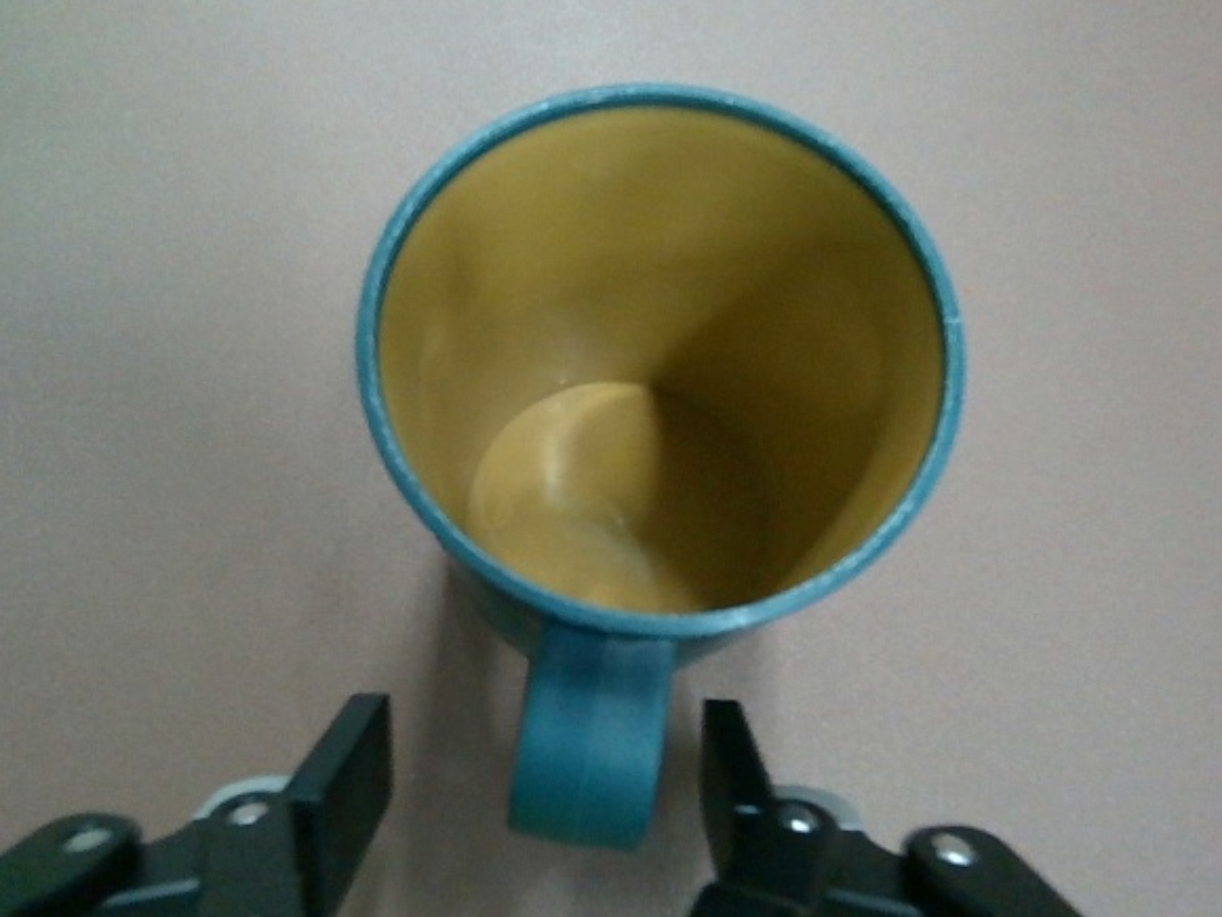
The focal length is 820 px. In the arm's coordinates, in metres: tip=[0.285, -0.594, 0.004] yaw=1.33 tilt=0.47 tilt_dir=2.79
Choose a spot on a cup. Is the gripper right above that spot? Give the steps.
Cup: at (662, 350)
Where the gripper would land: (545, 764)
Gap right in the picture ≈ 0.027 m
Gap up in the picture ≈ 0.090 m
Picture right, in the arm's axes = (cos(yaw), sin(yaw)) = (cos(1.33), sin(1.33)) = (0.238, 0.971)
Picture up, in the arm's axes = (-sin(yaw), cos(yaw)) = (-0.971, 0.238)
Move = gap right × picture right + gap up × picture up = 0.027 × (0.238, 0.971) + 0.090 × (-0.971, 0.238) = (-0.081, 0.048) m
New position = tip + move = (0.285, -0.594) + (-0.081, 0.048) = (0.204, -0.546) m
Length of the move = √((-0.081)² + 0.048²) = 0.094 m
Lined up (within 0.02 m)? 0.094 ≥ 0.02, so no
